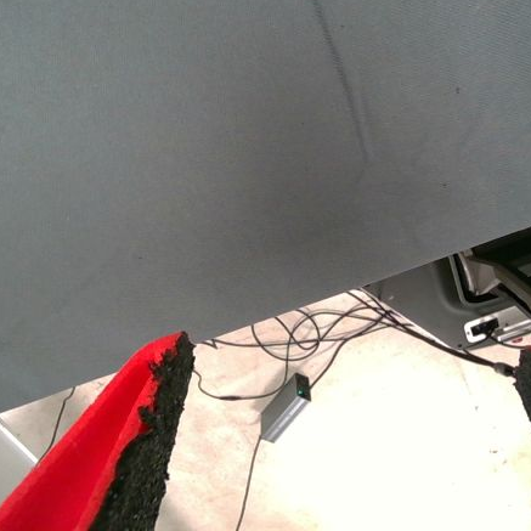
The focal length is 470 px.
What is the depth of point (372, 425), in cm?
136.6
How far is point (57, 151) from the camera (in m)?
0.21
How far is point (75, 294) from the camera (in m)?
0.24
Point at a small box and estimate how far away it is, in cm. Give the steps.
Pixel: (284, 404)
Edge pixels: (260, 436), (308, 379)
Apparent span = sqrt((308 - 260)^2 + (436 - 379)^2) = 75 px
Real span ≈ 21.0 cm
Distance = focal length * real span / apparent span = 470 * 21.0 / 75 = 131.6 cm
